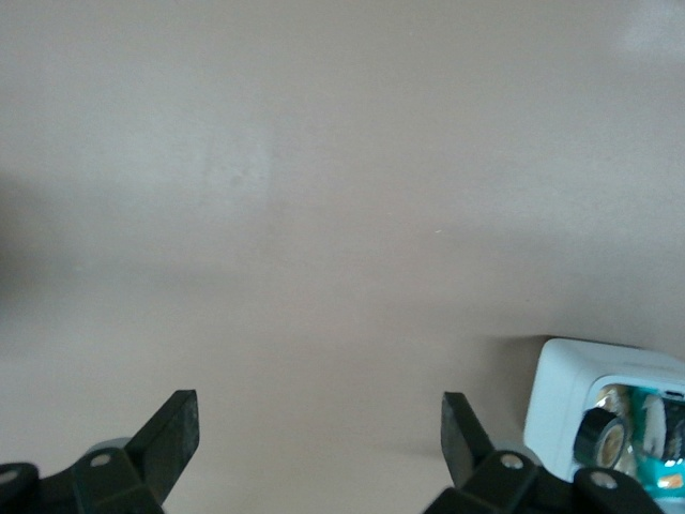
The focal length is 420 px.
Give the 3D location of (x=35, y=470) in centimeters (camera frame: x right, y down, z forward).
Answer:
(-7.6, 5.1, 10.1)

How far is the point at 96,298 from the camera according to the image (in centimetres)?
49.8

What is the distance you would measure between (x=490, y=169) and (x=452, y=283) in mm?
132

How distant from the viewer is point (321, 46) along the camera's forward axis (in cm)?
44.4

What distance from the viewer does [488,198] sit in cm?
45.7

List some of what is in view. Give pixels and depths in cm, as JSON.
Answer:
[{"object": "bin", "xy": [556, 408], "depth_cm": 40.9}]

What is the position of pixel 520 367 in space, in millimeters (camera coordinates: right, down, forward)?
(203, 124, 480)

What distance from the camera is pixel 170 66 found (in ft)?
1.496

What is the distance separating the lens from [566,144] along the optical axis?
44.4 cm

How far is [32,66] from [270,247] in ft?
1.101

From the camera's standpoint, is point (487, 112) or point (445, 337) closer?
point (487, 112)

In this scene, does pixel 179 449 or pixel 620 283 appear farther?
pixel 620 283

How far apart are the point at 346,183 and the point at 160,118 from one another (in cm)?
22.3

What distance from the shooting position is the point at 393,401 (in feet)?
1.625

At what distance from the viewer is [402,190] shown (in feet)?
1.511

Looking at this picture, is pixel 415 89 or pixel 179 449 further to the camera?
pixel 415 89

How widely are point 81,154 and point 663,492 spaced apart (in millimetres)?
696

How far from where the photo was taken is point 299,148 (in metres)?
0.460
